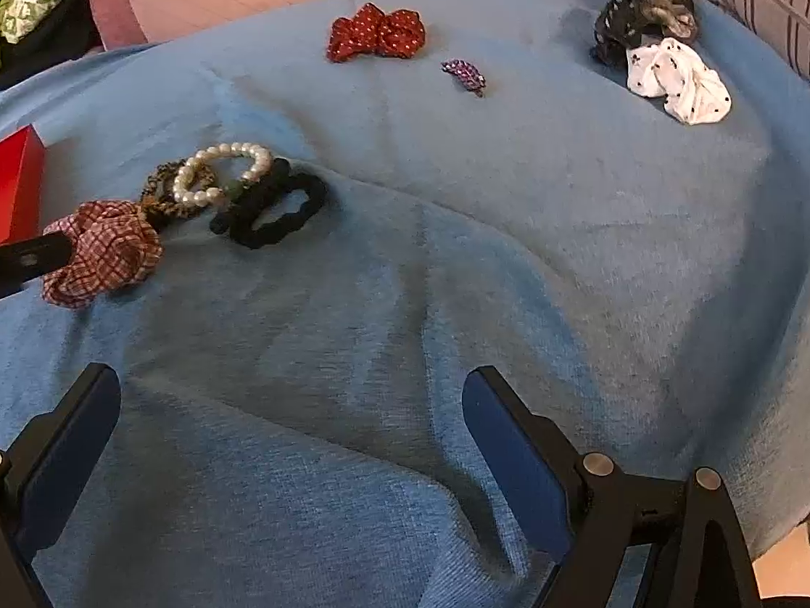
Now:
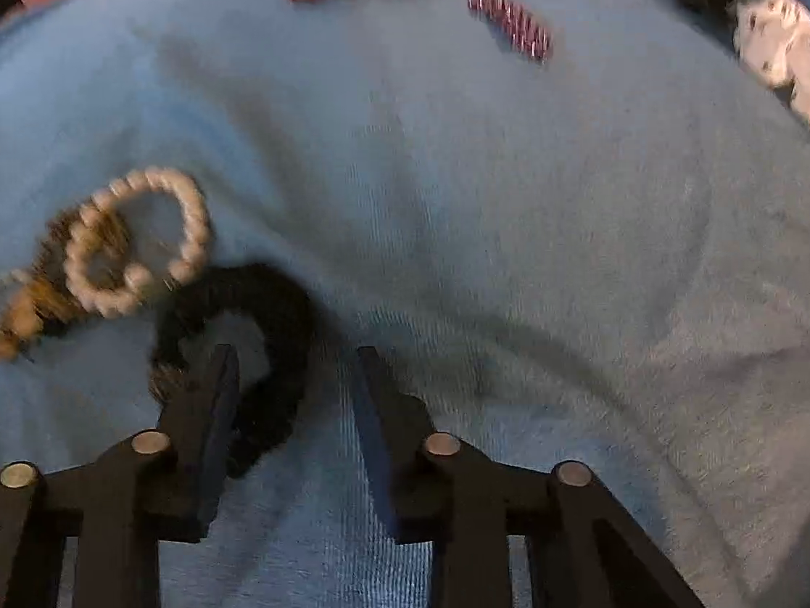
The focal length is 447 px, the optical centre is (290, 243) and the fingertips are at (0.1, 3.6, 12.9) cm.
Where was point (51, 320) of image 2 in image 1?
[157, 215]
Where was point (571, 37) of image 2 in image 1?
[506, 82]
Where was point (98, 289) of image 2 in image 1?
[197, 194]
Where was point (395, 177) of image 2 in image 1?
[384, 144]
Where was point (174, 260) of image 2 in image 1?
[248, 180]
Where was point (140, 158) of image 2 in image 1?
[222, 139]
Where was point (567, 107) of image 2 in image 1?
[493, 115]
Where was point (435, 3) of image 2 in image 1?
[422, 65]
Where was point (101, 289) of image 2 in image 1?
[199, 194]
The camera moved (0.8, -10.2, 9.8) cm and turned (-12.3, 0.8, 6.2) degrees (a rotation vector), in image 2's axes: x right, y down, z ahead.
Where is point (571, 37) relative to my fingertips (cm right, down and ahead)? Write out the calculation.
In image 1: (506, 82)
Lens distortion: large, but it has little effect on this depth
Corrected for the turn = (506, 82) rotated by (12.3, -0.8, -6.2) degrees = (497, -62)
Shift in y = -62 - 37 = -99 px
Pixels from centre = -62 - 243 = -305 px
Depth = (focal length * move down - pixels from centre * move ahead) / shift = (447 * (-10.2) - (-305) * 9.8) / (-99) = (-4559.4 - (-2989)) / (-99) = -1570.4 / (-99) = 15.9 cm
Right of the camera: about 12.9 cm
Down from the camera: about -9.5 cm
From the fingertips = (right, down, depth) - fingertips = (12.9, -9.5, 15.9) - (0.1, 3.6, 12.9) = (12.8, -13.1, 3.0) cm
Between the fingers? no
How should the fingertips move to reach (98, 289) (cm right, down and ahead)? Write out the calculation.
In image 1: (197, 194)
Lens distortion: small
Corrected for the turn = (197, 194) rotated by (12.3, -0.8, -6.2) degrees = (176, 104)
Shift in y = 104 - 289 = -185 px
Pixels from centre = 104 - 243 = -139 px
Depth = (focal length * move down - pixels from centre * move ahead) / shift = (447 * (-10.2) - (-139) * 9.8) / (-185) = (-4559.4 - (-1362.2)) / (-185) = -3197.2 / (-185) = 17.3 cm
Right of the camera: about -8.0 cm
Down from the camera: about 1.9 cm
From the fingertips = (right, down, depth) - fingertips = (-8.0, 1.9, 17.3) - (0.1, 3.6, 12.9) = (-8.1, -1.7, 4.4) cm
Between the fingers? no
